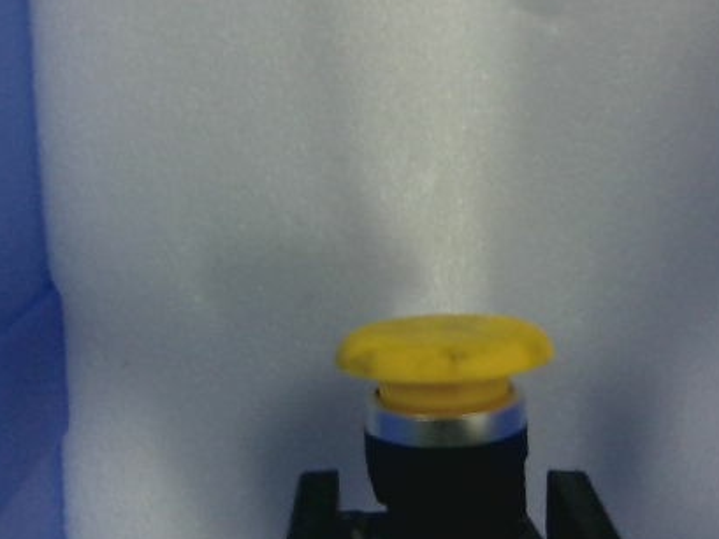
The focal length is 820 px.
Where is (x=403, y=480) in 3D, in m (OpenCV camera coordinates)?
(0.008, 0.039, 0.152)

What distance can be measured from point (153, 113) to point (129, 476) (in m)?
0.084

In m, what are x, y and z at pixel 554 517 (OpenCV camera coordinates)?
(0.035, 0.044, 0.148)

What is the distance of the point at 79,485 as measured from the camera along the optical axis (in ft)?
0.629

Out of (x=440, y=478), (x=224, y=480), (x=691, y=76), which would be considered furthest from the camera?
(x=224, y=480)

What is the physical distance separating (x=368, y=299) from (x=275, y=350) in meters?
0.024

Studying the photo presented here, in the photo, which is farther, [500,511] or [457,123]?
[457,123]

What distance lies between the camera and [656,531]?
7.92 inches

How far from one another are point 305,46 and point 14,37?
0.056 m

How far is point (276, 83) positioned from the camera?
0.170 meters

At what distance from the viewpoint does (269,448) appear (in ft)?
0.631

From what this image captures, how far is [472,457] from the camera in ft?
0.489

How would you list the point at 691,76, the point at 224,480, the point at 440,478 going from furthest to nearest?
the point at 224,480 > the point at 691,76 > the point at 440,478

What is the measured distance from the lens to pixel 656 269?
0.602 feet

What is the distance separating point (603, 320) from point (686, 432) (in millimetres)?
36

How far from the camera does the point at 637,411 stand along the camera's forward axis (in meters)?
0.193

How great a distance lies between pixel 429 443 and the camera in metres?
0.150

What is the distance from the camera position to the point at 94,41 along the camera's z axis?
16.6 centimetres

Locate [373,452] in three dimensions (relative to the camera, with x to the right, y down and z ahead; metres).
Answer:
(0.003, 0.034, 0.156)

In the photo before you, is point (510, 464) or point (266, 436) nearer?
point (510, 464)

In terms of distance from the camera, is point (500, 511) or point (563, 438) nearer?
point (500, 511)

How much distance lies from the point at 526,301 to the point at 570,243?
1.6cm

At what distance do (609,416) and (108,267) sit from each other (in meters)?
0.119
